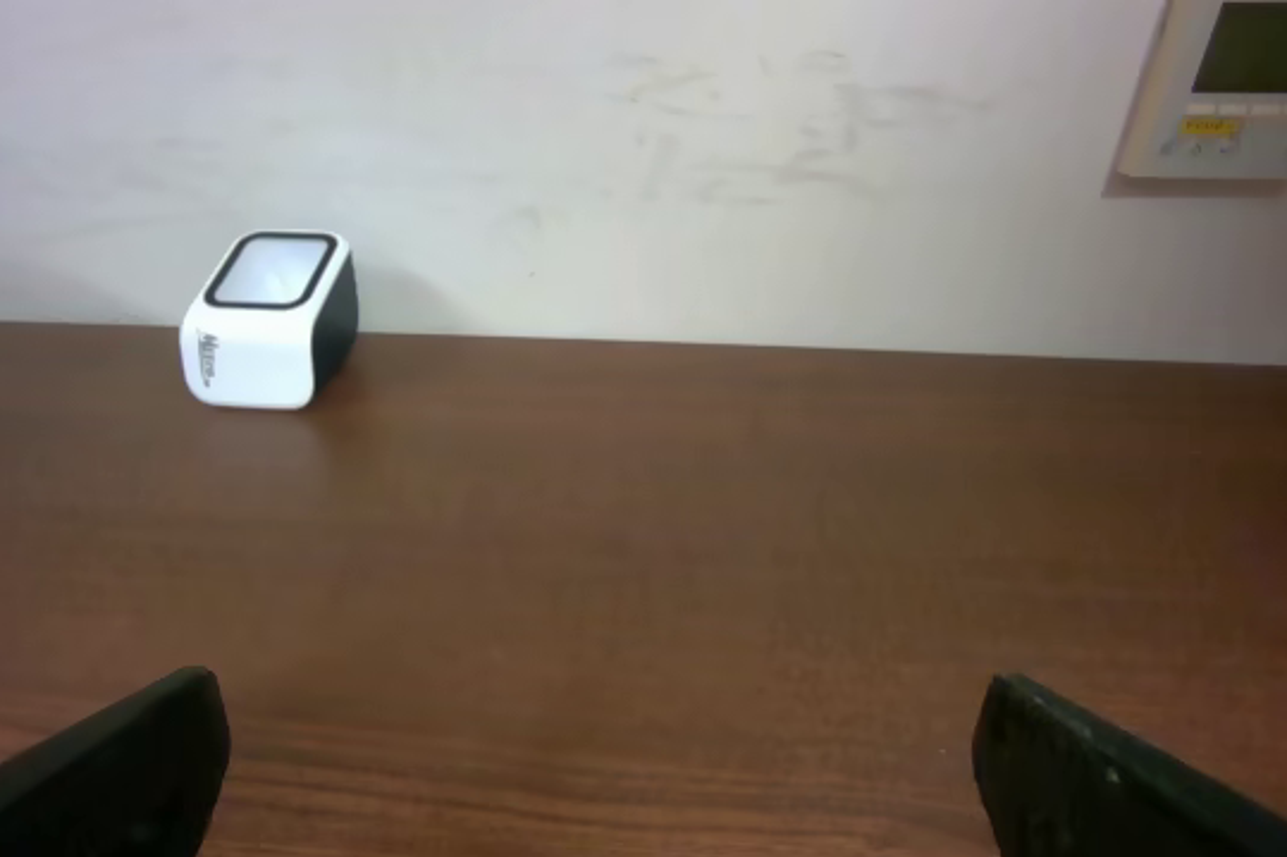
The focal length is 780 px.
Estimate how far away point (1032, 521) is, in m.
0.42
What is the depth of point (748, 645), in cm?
33.8
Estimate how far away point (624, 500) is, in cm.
43.5
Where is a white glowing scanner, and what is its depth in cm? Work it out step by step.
Location: (273, 318)
Edges: (185, 319), (356, 319)
Span in pixels = 356 - 185 = 171 px
Actual span ≈ 11.6 cm
Depth = focal length · actual span / span in pixels = 780 · 11.6 / 171 = 52.9 cm
